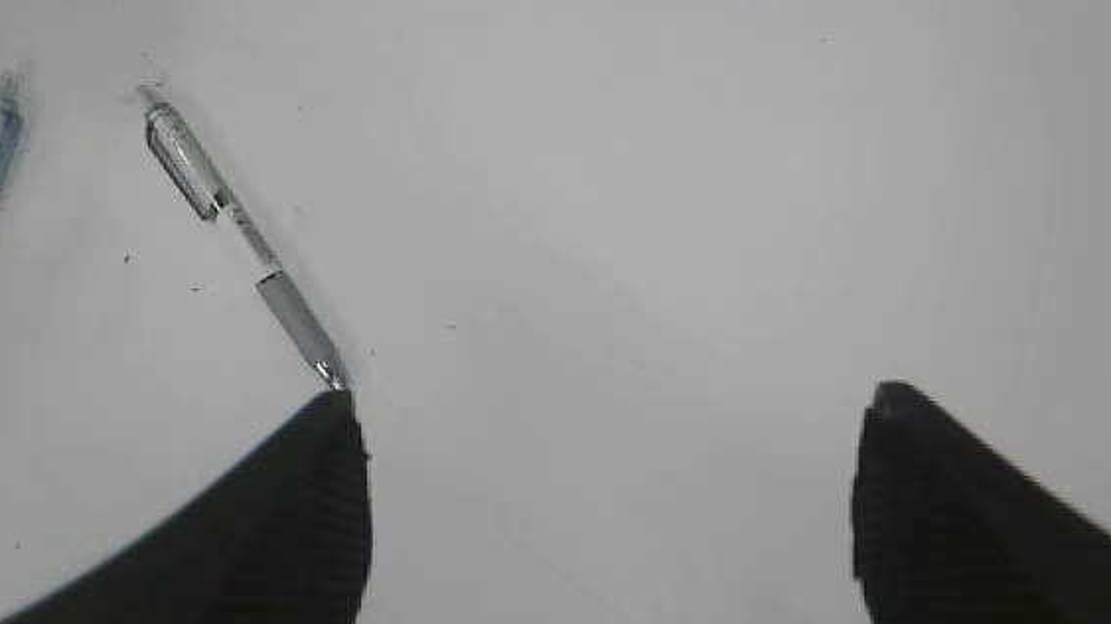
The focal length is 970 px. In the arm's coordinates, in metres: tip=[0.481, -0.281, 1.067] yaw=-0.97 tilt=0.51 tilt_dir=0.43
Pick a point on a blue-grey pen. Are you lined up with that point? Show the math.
Blue-grey pen: at (2, 121)
Spot straight below the gripper: (529, 323)
Gap right in the picture ≈ -0.209 m
Gap up in the picture ≈ 0.082 m
Picture right, in the arm's axes = (cos(yaw), sin(yaw)) = (cos(-0.97), sin(-0.97)) = (0.565, -0.825)
Picture up, in the arm's axes = (-sin(yaw), cos(yaw)) = (0.825, 0.565)
Move = gap right × picture right + gap up × picture up = -0.209 × (0.565, -0.825) + 0.082 × (0.825, 0.565) = (-0.050, 0.219) m
New position = tip + move = (0.481, -0.281) + (-0.050, 0.219) = (0.431, -0.062) m
Length of the move = √((-0.050)² + 0.219²) = 0.225 m
Lined up (within 0.02 m)? 0.225 ≥ 0.02, so no
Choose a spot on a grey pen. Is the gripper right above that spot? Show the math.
Grey pen: at (168, 135)
Spot straight below the gripper: (529, 323)
Gap right in the picture ≈ -0.144 m
Gap up in the picture ≈ 0.076 m
Picture right, in the arm's axes = (cos(yaw), sin(yaw)) = (cos(-0.97), sin(-0.97)) = (0.565, -0.825)
Picture up, in the arm's axes = (-sin(yaw), cos(yaw)) = (0.825, 0.565)
Move = gap right × picture right + gap up × picture up = -0.144 × (0.565, -0.825) + 0.076 × (0.825, 0.565) = (-0.019, 0.162) m
New position = tip + move = (0.481, -0.281) + (-0.019, 0.162) = (0.462, -0.119) m
Length of the move = √((-0.019)² + 0.162²) = 0.163 m
Lined up (within 0.02 m)? 0.163 ≥ 0.02, so no
